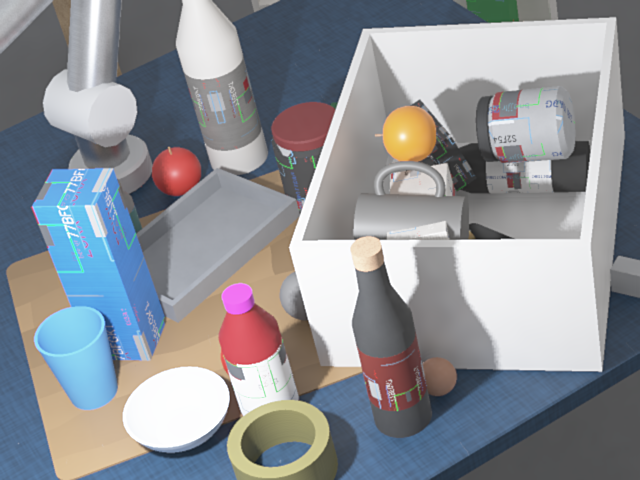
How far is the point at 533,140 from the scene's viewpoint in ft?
5.410

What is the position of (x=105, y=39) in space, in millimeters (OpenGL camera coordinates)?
(-264, 247, -1825)

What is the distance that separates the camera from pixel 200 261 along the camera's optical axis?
1.775 meters

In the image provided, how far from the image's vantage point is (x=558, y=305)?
1473 millimetres

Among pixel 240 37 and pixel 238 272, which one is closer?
pixel 238 272

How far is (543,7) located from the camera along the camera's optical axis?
308.6 centimetres

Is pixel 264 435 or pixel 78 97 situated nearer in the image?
pixel 264 435

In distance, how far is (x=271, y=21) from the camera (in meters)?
2.180

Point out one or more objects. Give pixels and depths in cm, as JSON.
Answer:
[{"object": "bottle", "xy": [254, 351], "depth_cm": 146.7}, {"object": "cup", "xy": [84, 366], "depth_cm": 156.9}]

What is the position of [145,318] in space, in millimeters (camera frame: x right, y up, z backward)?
(-194, -87, -1647)

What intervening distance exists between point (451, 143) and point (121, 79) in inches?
25.57

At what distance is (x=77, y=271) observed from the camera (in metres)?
1.589

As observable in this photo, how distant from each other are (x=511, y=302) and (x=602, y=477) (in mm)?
1138

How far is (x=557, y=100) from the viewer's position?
5.385 ft

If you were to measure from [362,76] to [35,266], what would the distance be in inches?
18.45

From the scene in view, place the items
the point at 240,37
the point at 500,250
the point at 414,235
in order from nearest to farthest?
1. the point at 500,250
2. the point at 414,235
3. the point at 240,37

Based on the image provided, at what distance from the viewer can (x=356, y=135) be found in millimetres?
1715

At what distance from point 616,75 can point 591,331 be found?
0.362 m
